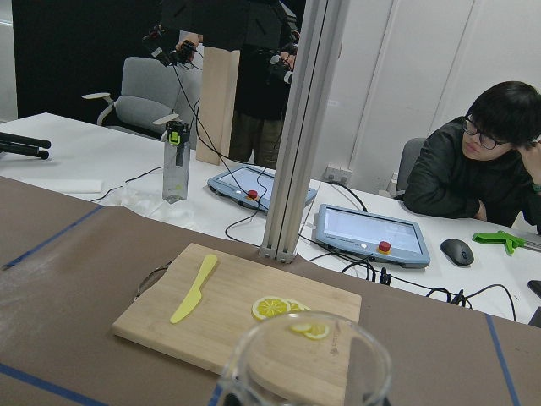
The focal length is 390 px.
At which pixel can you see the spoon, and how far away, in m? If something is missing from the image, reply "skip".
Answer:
skip
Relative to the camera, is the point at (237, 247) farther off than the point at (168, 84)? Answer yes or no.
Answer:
No
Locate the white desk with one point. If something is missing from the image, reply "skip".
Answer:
(110, 156)
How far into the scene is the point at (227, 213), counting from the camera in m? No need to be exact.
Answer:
1.1 metres
